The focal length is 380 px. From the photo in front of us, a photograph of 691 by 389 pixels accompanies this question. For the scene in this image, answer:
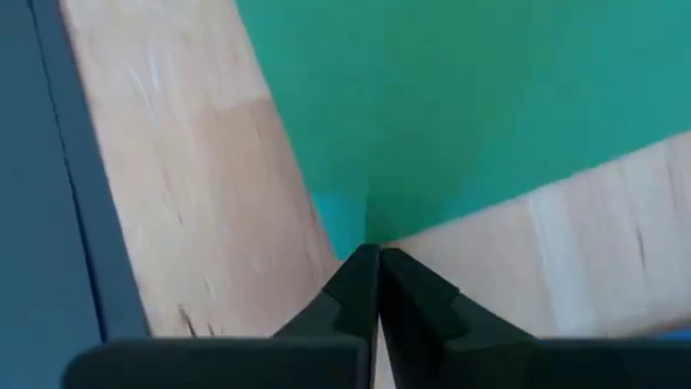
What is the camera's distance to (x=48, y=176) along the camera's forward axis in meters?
0.11

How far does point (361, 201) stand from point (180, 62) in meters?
0.06

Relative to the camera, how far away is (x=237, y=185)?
4.20 inches

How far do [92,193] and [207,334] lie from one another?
0.05 meters

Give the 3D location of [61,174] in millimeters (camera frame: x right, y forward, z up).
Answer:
(-82, 109, 6)

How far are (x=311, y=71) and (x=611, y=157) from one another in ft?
0.28

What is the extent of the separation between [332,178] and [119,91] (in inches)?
2.58

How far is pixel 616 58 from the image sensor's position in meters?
0.10

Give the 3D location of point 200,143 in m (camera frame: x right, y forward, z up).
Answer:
(-0.041, 0.107, 0.014)

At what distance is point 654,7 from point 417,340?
108 millimetres

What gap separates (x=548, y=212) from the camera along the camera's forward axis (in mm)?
103

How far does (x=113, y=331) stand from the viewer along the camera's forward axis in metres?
0.11

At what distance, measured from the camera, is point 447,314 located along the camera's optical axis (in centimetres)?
6.5

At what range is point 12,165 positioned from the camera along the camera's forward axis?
11.0 cm

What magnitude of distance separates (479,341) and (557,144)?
0.07 m

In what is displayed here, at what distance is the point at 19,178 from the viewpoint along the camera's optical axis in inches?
4.31

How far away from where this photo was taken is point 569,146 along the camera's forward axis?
103 mm

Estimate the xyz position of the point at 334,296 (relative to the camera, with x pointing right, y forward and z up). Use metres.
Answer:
(-0.002, 0.072, -0.019)
